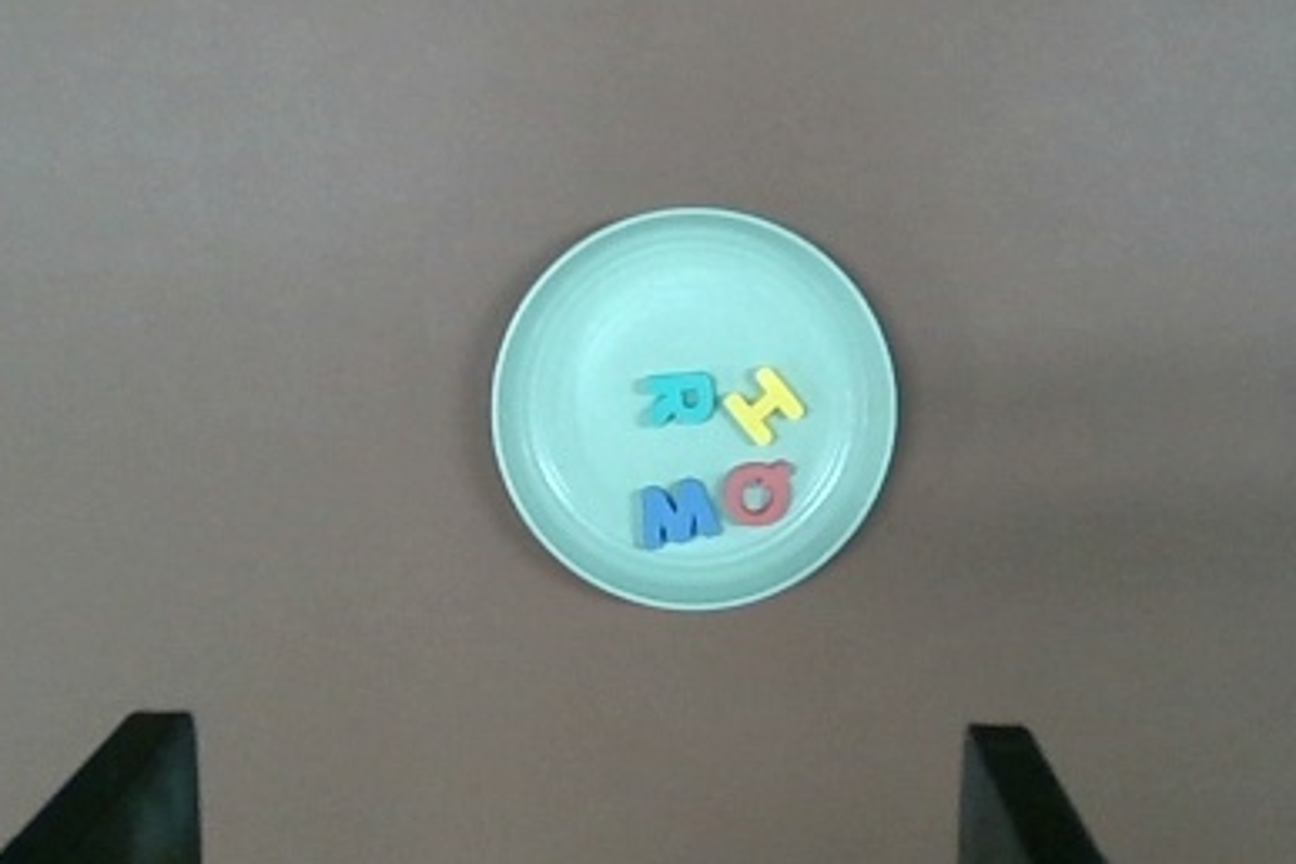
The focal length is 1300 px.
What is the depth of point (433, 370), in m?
0.660
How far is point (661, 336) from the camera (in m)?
0.659
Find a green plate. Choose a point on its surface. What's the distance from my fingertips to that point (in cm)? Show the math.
Where the fingertips would meet: pixel (582, 789), depth ≈ 16.4 cm
Green plate: pixel (621, 303), depth ≈ 65.7 cm
Ahead = object depth - fingertip depth = 65.7 - 16.4 = 49.3 cm
Right of the fingertips ≈ -1.1 cm
Down from the fingertips ≈ -6.0 cm
Straight-line distance = √(ahead² + right² + down²) = √(49.3² + (-1.1)² + (-6.0)²) = 49.7 cm
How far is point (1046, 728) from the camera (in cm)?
68.0
